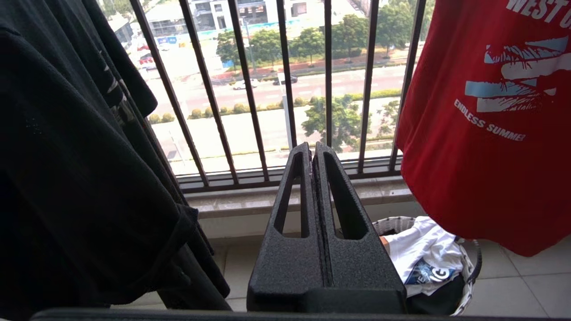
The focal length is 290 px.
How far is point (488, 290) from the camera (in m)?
1.113
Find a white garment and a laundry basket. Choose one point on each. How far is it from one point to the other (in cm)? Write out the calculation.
White garment: pixel (425, 253), depth ≈ 90.4 cm
Laundry basket: pixel (399, 223), depth ≈ 102.3 cm
Difference across the image ≈ 7.9 cm
Depth difference = 102.3 − 90.4 = 11.9 cm
Straight-line distance = √(difference across the image² + depth difference²) = √(7.9² + 11.9²) = 14.3 cm
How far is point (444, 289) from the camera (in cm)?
82.9
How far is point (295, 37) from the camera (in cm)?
88.7
